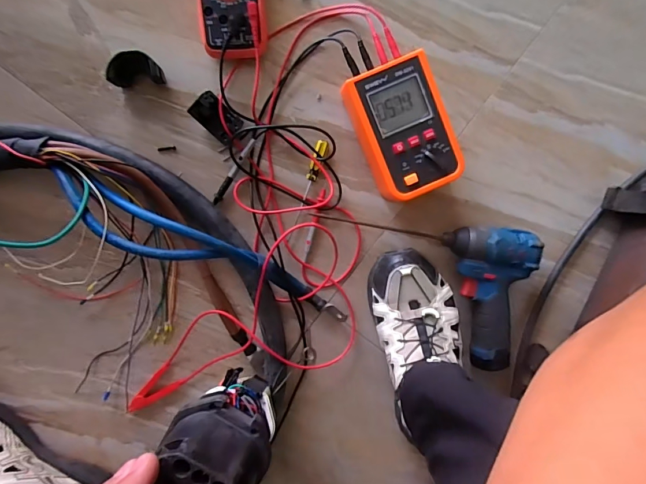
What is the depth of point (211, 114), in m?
0.489
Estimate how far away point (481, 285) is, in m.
0.504
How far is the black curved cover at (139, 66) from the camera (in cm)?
49.2
